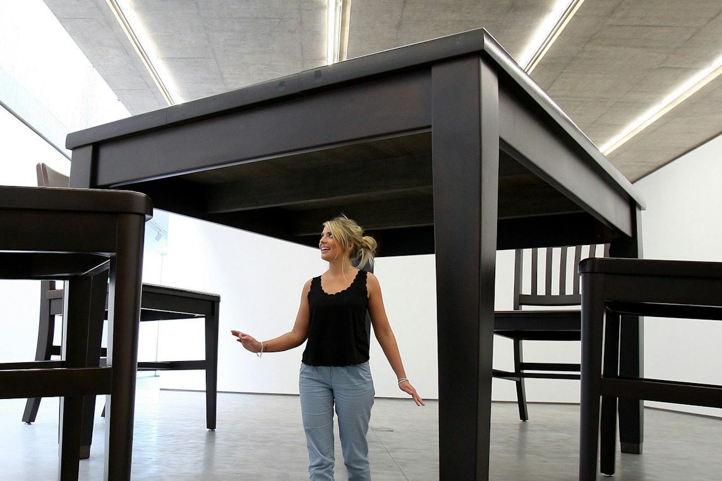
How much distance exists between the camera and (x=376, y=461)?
1728 millimetres

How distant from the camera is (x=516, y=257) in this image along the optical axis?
2881 mm

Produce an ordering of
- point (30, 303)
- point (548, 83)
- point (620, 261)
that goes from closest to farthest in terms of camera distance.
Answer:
1. point (620, 261)
2. point (30, 303)
3. point (548, 83)

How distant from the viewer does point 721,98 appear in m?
5.74

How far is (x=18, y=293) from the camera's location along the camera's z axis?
4769mm

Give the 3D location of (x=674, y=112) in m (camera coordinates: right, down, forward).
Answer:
(2.63, -1.09, 6.12)

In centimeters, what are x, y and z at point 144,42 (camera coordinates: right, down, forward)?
(-177, -162, 541)

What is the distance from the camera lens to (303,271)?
5.23 m

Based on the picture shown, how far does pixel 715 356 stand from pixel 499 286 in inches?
61.1

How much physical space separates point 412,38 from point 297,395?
2820 millimetres

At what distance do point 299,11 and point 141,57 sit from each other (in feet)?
5.12

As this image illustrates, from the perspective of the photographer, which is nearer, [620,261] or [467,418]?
[467,418]

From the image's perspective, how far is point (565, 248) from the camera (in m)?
2.86

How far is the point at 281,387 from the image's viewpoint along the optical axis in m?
5.08

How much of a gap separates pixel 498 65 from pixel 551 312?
48.6 inches

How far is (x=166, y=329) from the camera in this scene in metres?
5.32

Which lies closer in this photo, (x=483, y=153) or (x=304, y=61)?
(x=483, y=153)

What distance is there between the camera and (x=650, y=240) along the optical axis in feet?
21.3

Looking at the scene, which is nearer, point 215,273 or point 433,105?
point 433,105

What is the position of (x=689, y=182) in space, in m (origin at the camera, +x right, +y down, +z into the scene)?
(2.74, -0.49, 6.10)

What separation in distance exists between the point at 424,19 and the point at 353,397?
4.38 m

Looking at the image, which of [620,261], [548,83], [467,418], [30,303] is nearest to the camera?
[467,418]

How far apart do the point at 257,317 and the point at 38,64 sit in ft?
9.97
